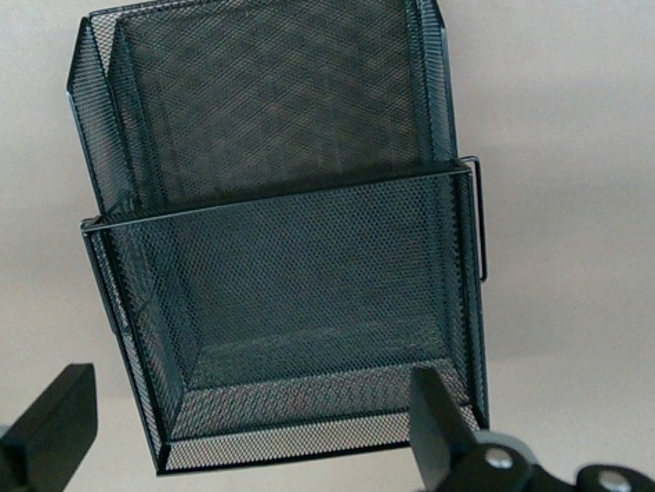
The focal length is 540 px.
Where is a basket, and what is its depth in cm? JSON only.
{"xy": [285, 249], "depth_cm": 49.5}
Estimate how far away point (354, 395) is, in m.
0.424
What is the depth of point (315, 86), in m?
0.462
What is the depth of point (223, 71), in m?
0.459
